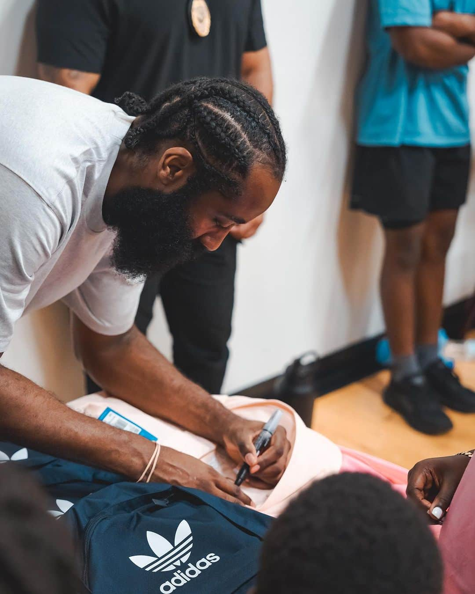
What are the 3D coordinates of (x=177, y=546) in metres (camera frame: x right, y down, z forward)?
(-0.08, 0.35, 0.87)

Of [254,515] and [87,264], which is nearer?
[254,515]

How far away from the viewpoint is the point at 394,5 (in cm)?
174

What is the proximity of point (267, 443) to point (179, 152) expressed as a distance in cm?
54

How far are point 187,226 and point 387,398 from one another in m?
1.58

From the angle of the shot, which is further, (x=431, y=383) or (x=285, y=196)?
(x=431, y=383)

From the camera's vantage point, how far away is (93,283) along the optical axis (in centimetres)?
120

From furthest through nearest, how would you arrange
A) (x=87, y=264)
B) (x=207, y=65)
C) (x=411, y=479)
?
(x=207, y=65)
(x=87, y=264)
(x=411, y=479)

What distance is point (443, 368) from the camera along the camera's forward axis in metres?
2.39

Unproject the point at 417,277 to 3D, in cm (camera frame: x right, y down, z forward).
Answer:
(70, -7, 237)

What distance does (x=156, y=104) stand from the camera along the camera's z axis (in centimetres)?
102

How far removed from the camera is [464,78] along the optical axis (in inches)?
76.7

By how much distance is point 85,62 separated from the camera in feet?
4.21

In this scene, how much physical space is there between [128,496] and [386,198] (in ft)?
4.70

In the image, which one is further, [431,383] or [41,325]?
[431,383]

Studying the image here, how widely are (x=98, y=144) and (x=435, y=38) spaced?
1.23 m

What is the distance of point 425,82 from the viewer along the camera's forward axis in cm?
192

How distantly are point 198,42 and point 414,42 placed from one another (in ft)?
2.32

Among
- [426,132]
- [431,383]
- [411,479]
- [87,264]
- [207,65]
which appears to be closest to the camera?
[411,479]

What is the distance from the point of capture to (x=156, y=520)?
2.97 feet

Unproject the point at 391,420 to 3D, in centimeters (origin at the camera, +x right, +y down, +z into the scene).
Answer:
(57, 46, 227)

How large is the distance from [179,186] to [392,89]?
4.02 ft

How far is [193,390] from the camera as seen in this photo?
4.06ft
